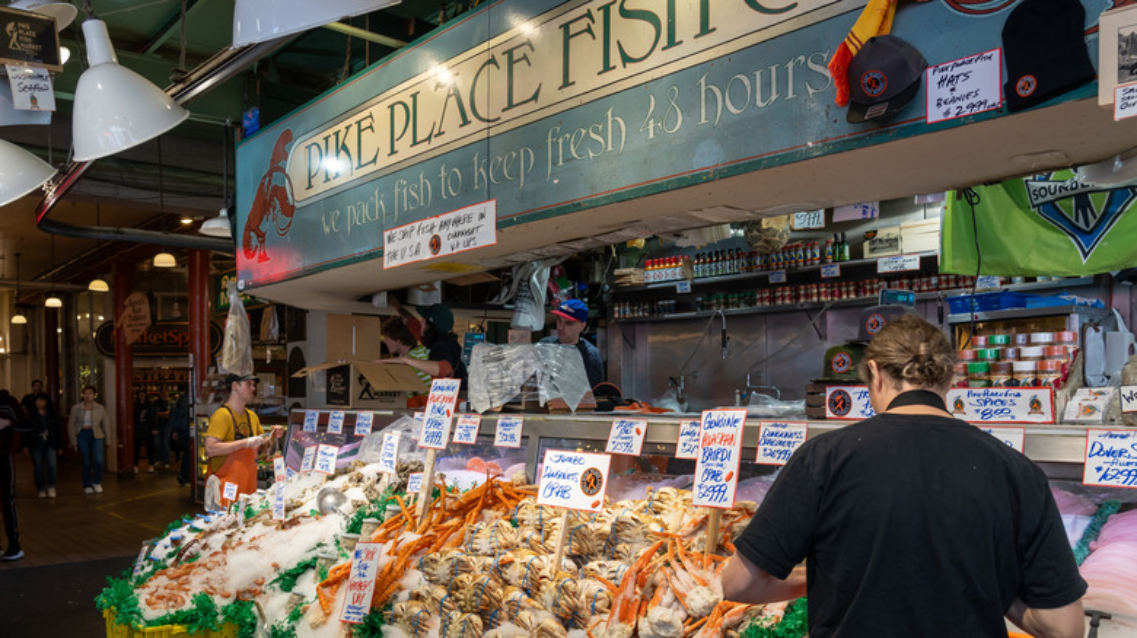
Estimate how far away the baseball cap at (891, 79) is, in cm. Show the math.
Edges: (886, 34), (886, 120)
True size ≈ 24.1 cm
Size in the image = 120 − 34 = 86 px
Focal length ≈ 840 px
Distance = focal length × true size / size in the image = 840 × 24.1 / 86 = 235.4 cm
